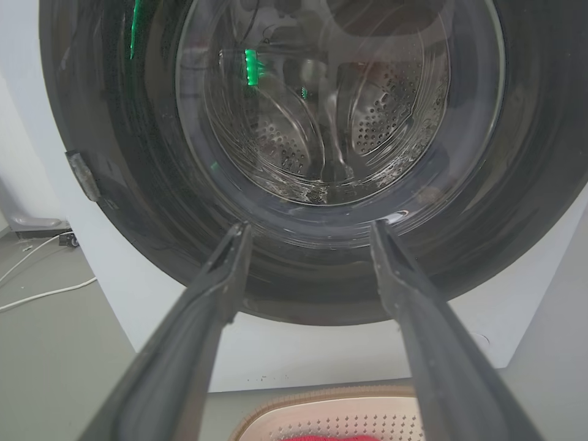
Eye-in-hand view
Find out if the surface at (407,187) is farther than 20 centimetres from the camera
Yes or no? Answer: Yes
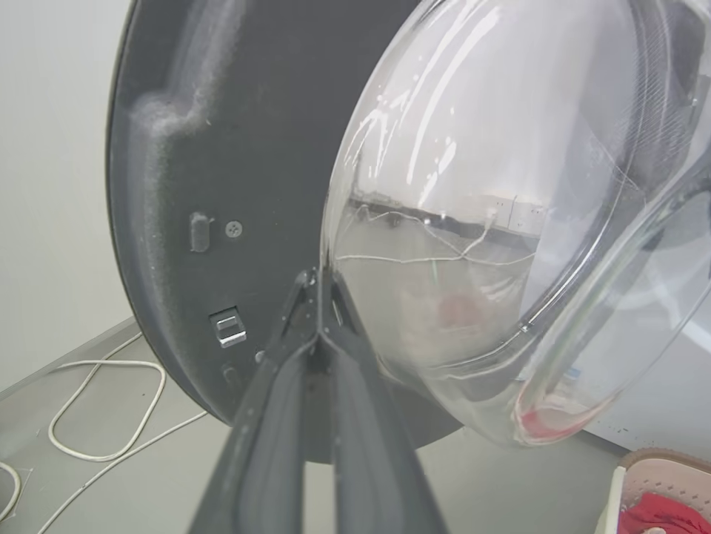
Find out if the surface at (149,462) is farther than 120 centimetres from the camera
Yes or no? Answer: No
